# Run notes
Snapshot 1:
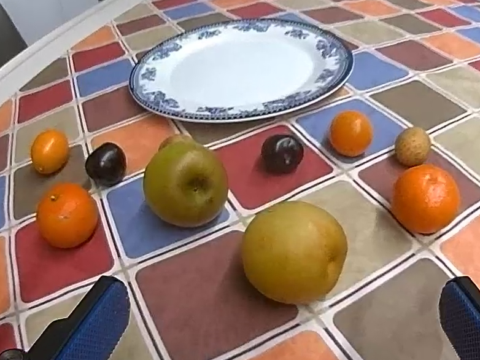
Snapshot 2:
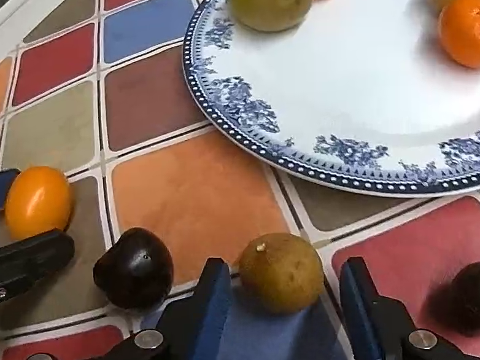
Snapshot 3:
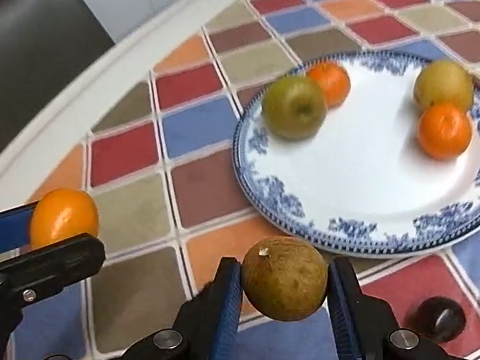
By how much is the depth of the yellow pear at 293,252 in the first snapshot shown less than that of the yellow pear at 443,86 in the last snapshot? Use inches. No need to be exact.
4

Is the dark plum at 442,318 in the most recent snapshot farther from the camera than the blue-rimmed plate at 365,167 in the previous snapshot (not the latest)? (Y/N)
Y

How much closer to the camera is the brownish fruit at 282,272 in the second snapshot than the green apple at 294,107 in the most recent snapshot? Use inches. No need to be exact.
6

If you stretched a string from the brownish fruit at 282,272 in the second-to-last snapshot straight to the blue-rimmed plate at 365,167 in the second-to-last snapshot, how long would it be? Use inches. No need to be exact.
2

